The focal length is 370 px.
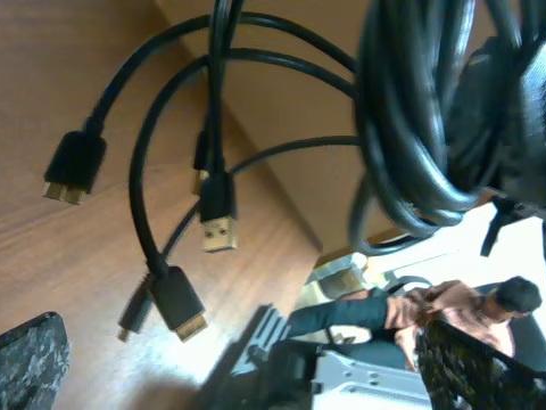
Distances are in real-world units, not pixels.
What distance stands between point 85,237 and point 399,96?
49.7cm

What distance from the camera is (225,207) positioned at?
13.6 cm

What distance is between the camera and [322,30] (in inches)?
32.42

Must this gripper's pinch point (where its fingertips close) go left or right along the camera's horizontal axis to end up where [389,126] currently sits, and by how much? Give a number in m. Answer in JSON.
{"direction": "right", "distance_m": 0.032}

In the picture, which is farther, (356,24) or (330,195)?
(330,195)

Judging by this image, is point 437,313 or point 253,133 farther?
point 437,313

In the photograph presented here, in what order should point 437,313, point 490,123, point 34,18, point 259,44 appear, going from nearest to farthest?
point 490,123
point 34,18
point 259,44
point 437,313

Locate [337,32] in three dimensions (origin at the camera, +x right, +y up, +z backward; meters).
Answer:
(0.139, 0.377, -0.815)

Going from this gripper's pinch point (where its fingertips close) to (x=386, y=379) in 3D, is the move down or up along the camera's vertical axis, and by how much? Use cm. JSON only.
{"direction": "down", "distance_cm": 17.4}

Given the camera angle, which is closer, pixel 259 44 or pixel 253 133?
pixel 259 44

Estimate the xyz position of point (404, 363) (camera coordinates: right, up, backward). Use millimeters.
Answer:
(590, -717, -1695)

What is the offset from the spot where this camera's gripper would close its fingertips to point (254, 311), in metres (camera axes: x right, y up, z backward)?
(-0.029, -0.163, -0.589)

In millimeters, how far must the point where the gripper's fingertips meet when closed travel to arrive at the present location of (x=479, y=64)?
127

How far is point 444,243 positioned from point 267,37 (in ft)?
6.736

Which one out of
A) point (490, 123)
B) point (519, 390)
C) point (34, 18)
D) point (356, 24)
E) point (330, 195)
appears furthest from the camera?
point (330, 195)

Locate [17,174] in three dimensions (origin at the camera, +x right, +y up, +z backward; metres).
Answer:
(-0.326, 0.038, -0.449)

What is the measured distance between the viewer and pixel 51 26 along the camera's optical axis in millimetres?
608

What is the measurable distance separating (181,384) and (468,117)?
49.0 cm

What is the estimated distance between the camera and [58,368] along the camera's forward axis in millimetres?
88

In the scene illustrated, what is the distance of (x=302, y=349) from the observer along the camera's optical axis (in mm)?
476

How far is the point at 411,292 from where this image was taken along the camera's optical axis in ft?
6.844

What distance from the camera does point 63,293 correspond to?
429 millimetres

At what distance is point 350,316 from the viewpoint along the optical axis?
5.875 feet

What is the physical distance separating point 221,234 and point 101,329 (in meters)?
0.394

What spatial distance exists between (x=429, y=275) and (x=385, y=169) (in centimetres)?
272.6

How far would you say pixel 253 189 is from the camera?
87.7 centimetres

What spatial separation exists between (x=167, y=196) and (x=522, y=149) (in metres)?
0.568
